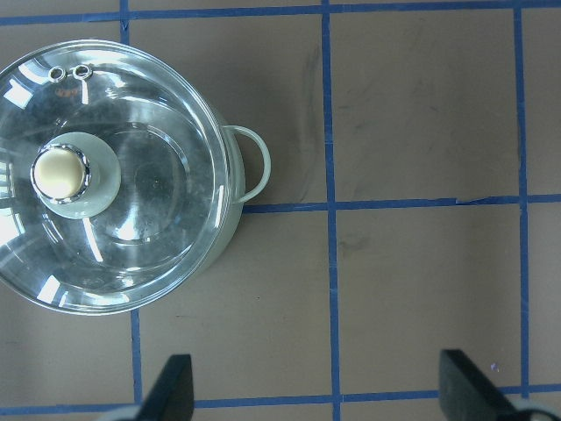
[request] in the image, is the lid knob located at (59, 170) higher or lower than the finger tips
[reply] higher
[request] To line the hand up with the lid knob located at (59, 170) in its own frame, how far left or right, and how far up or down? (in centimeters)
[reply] 17.7 left; 7.5 up
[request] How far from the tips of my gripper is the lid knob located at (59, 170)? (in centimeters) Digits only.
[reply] 24.1
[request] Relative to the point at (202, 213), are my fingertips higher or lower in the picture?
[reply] lower
